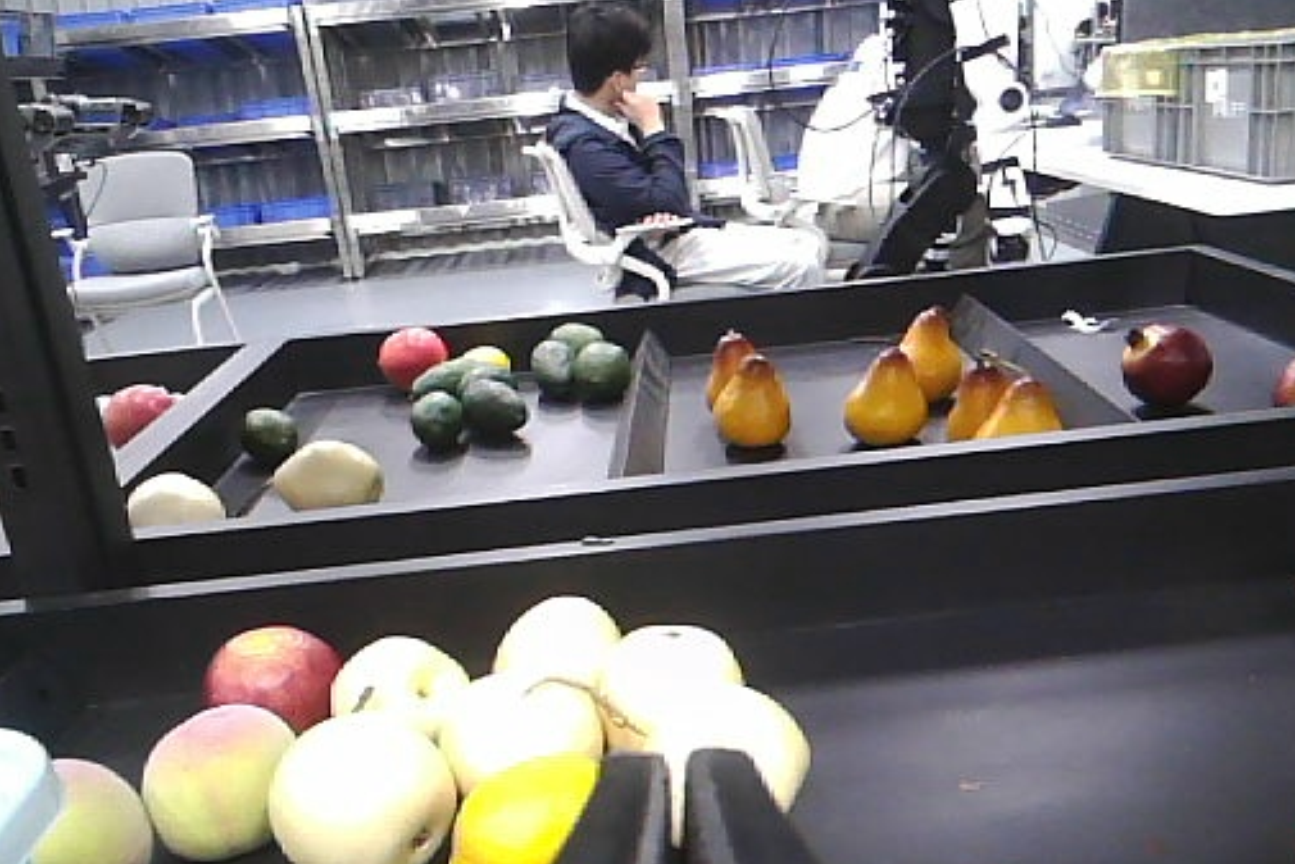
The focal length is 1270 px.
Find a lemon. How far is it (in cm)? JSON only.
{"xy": [514, 821], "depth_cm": 56.5}
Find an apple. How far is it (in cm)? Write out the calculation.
Location: (1165, 360)
Edges: (1121, 365), (1211, 365)
Size in the image = 1211 - 1121 = 90 px
Actual size ≈ 7.9 cm
Distance = focal length * actual size / size in the image = 1270 * 7.9 / 90 = 111.5 cm
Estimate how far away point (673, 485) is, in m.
0.918
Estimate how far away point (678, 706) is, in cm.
61.4
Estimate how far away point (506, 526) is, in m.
0.922
